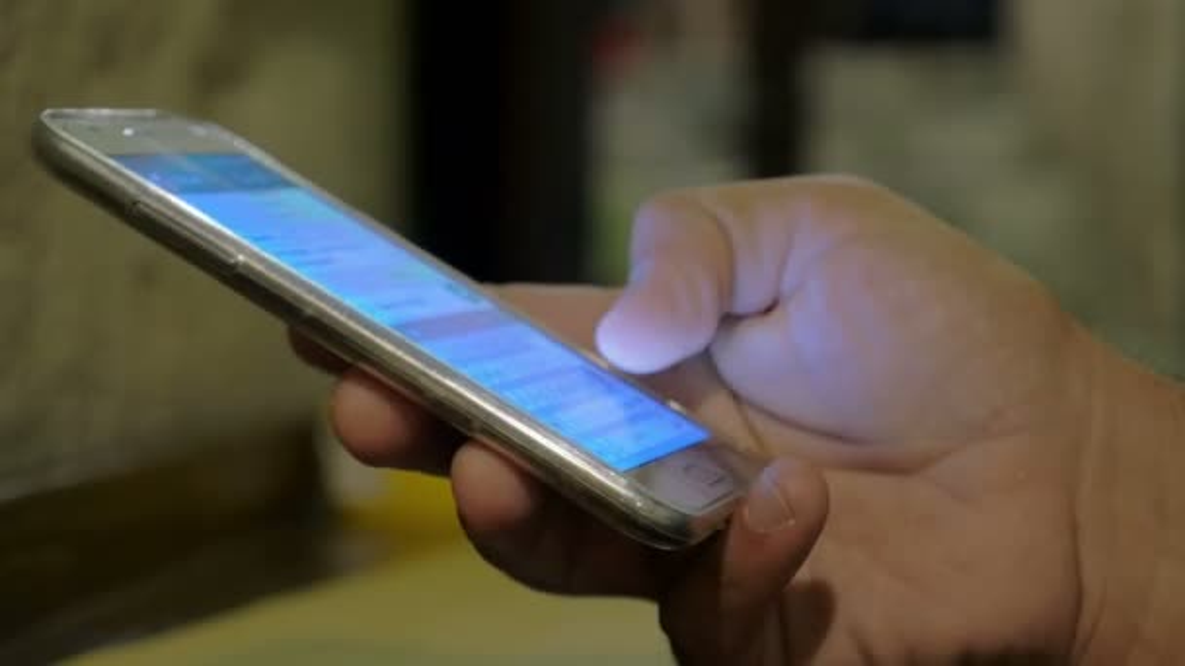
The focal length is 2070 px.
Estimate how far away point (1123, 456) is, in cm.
39.5
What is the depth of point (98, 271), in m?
0.424
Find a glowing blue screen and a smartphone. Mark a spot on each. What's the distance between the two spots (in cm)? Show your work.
Glowing blue screen: at (421, 306), depth ≈ 34.9 cm
Smartphone: at (402, 320), depth ≈ 33.6 cm
Offset across the image ≈ 0.3 cm
Depth offset = 34.9 − 33.6 = 1.3 cm
Total distance = √(offset across the image² + depth offset²) = √(0.3² + 1.3²) = 1.3 cm
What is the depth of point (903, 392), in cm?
38.9
